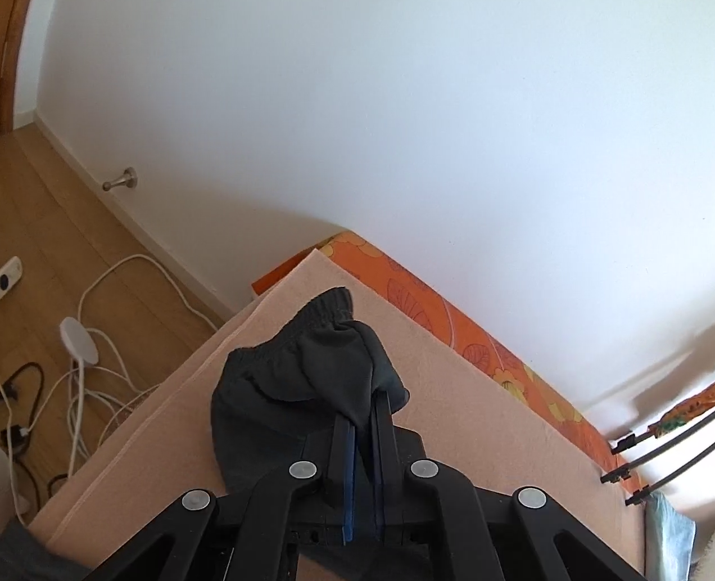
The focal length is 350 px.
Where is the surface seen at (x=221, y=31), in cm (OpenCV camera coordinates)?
(-20.8, -40.0, 38.9)

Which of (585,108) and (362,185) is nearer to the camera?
(585,108)

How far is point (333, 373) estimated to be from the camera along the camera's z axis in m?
0.140

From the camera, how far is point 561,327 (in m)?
0.413

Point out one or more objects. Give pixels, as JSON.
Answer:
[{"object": "power strip", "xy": [4, 279]}]

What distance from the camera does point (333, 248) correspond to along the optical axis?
42.0cm

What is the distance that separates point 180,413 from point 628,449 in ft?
2.315

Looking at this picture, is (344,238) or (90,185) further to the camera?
(90,185)

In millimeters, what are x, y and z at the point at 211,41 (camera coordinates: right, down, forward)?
(-228, -393, 402)

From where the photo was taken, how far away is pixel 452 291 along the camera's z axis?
0.454 meters

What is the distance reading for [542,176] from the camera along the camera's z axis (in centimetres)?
34.1

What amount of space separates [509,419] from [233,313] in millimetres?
523

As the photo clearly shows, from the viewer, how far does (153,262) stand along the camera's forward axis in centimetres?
65.4

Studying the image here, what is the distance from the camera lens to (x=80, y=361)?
403mm

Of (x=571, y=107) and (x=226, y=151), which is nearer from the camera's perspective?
(x=571, y=107)

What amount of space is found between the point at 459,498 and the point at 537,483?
34.8 centimetres

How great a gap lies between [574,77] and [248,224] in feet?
1.663

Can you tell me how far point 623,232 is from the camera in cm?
32.2
